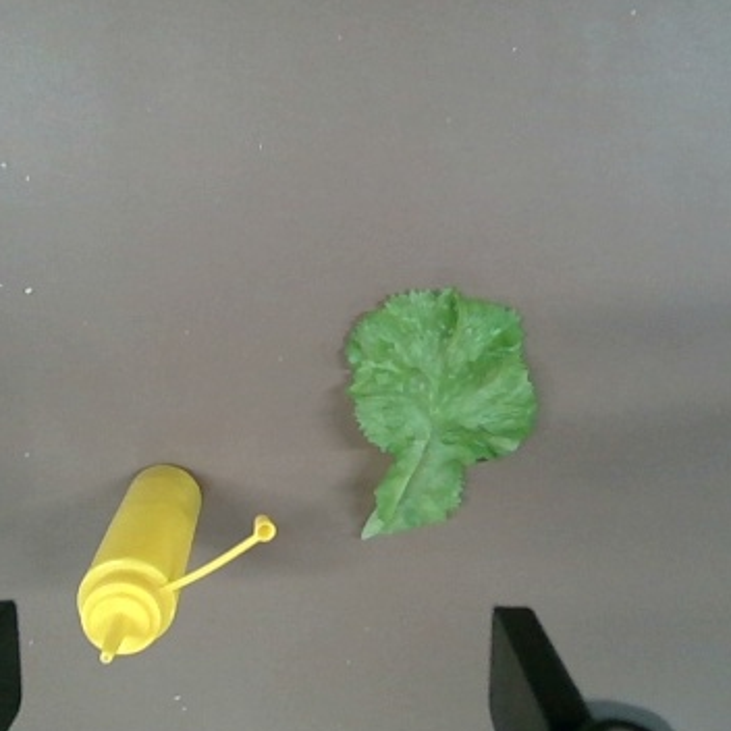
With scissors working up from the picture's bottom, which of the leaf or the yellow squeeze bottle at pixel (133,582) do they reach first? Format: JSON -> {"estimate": "the yellow squeeze bottle"}
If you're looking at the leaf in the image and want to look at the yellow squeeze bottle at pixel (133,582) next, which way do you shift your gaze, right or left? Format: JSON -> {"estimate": "left"}
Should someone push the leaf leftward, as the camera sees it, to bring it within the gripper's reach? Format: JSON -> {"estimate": "yes"}
